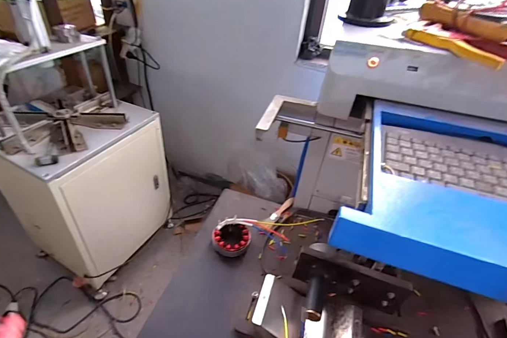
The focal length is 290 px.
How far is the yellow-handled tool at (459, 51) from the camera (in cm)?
46.8
